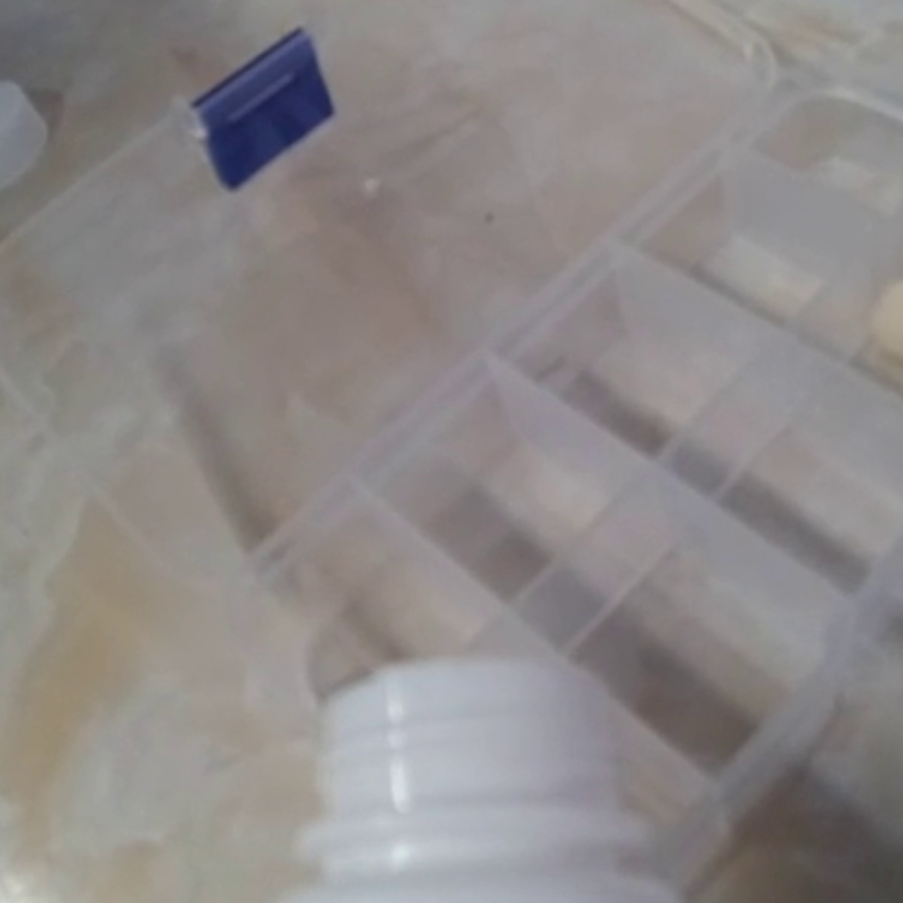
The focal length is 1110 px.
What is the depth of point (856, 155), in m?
0.179
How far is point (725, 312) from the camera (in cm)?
16.9
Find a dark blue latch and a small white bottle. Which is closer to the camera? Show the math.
Dark blue latch: at (258, 114), depth: about 18.3 cm
Small white bottle: at (476, 836), depth: about 7.5 cm
Depths: 7.5 < 18.3
Answer: small white bottle
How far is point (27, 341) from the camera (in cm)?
21.3
